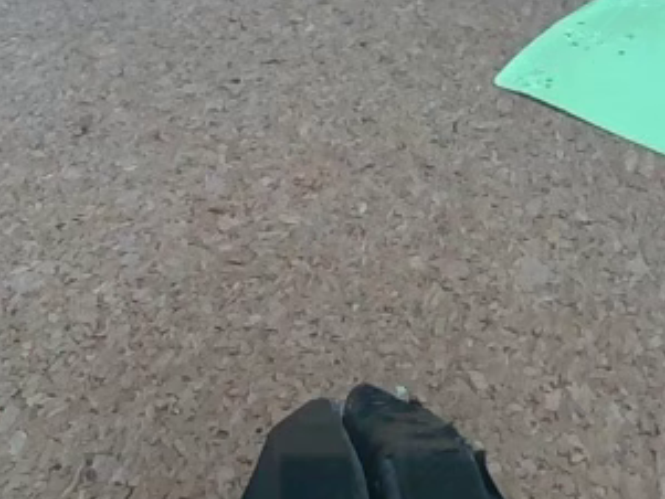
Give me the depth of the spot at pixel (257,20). 18.5 cm
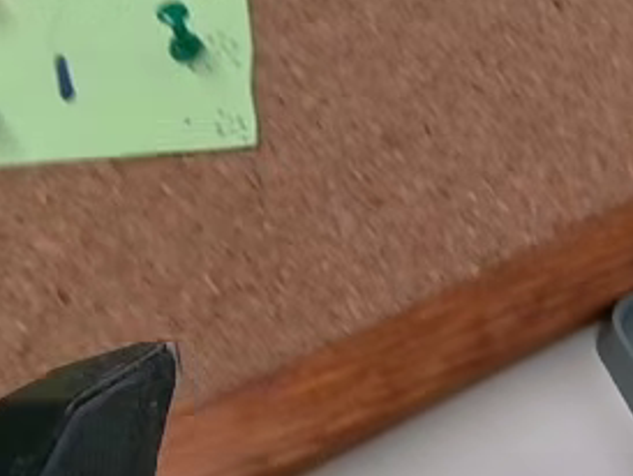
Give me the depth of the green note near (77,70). 21.1 cm
